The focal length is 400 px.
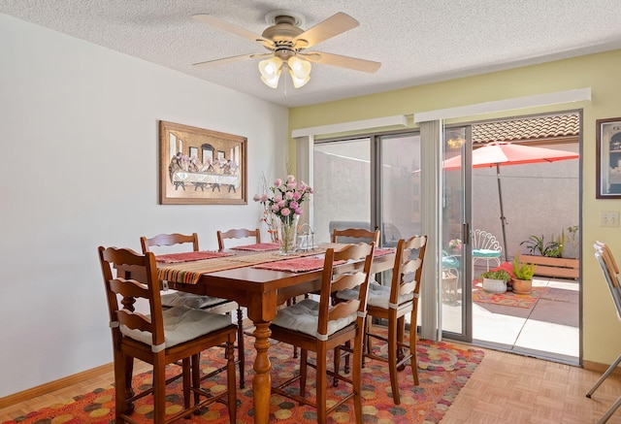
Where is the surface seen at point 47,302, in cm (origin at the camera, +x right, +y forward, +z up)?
(-167, 251, -57)

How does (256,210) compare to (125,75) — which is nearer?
(125,75)

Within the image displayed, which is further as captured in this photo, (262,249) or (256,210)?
(256,210)

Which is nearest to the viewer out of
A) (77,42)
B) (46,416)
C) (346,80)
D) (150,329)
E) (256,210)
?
(150,329)

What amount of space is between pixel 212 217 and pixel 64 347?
150 centimetres

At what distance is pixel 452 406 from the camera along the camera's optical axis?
7.63ft

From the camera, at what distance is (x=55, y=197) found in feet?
8.35

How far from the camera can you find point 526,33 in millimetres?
2514

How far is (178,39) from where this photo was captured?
2.63m

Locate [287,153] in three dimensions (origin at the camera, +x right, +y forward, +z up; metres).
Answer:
(-0.26, 4.46, 0.65)

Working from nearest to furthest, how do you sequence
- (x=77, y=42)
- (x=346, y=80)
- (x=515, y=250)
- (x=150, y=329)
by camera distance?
(x=150, y=329), (x=77, y=42), (x=346, y=80), (x=515, y=250)

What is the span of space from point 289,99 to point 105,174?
2.01 metres

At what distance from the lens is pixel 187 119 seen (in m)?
3.37

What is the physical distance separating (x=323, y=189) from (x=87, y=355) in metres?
2.64

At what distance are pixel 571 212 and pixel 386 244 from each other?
15.0ft

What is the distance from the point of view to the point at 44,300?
98.4 inches

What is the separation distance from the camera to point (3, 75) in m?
2.32

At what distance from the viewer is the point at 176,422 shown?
2.15 metres

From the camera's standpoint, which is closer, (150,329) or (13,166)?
(150,329)

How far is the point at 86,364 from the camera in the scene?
2719 millimetres

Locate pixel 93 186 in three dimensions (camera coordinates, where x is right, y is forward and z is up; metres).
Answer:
(-1.50, 2.74, 0.17)

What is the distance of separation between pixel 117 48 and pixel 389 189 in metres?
2.57

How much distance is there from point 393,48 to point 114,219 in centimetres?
233
